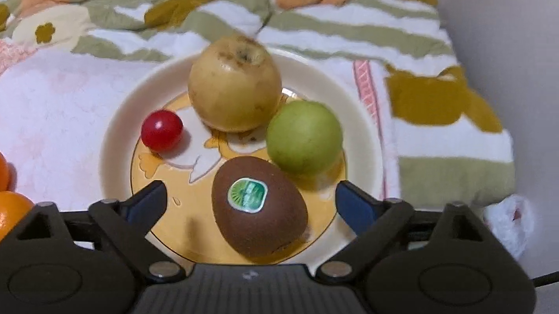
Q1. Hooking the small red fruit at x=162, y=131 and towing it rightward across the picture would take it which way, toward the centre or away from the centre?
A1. toward the centre

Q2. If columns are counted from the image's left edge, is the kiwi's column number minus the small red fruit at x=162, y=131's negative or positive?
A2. positive

